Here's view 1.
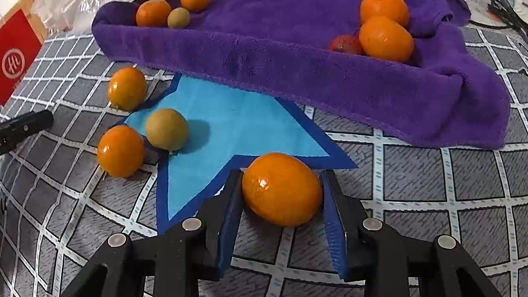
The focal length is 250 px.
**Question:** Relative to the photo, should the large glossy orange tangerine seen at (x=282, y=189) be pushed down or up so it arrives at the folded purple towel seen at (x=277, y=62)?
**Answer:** up

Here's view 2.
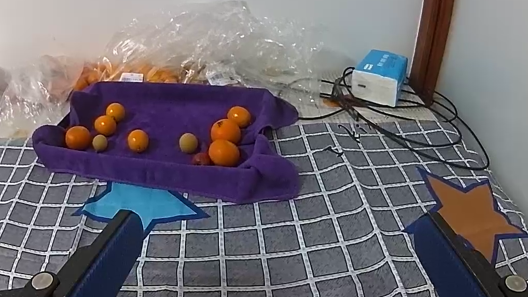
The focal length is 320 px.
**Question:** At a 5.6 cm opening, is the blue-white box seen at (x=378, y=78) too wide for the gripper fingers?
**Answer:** yes

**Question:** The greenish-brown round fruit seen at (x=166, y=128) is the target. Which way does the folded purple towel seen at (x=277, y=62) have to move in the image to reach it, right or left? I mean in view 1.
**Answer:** left

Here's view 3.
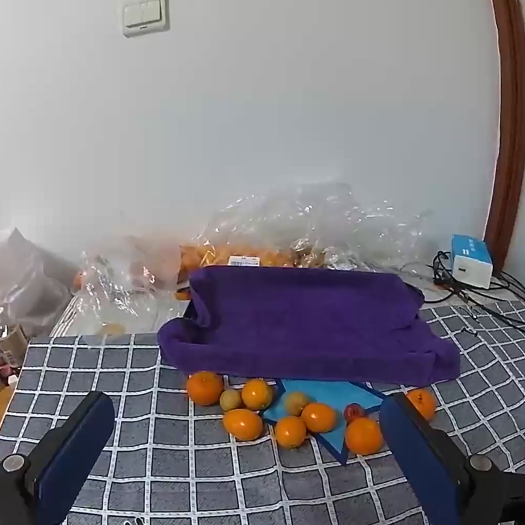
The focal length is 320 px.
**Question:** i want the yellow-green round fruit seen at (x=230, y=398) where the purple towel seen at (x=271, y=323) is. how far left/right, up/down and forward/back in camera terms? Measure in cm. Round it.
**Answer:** right 5 cm, then up 7 cm, then forward 13 cm

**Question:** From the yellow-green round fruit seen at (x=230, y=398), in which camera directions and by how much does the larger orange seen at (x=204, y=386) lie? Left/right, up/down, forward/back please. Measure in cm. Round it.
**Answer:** left 3 cm, then up 1 cm, then forward 0 cm

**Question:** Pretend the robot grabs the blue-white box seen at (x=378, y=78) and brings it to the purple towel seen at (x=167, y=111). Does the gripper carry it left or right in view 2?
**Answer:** left

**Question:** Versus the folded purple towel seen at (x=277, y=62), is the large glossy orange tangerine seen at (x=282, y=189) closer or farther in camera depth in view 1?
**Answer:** closer

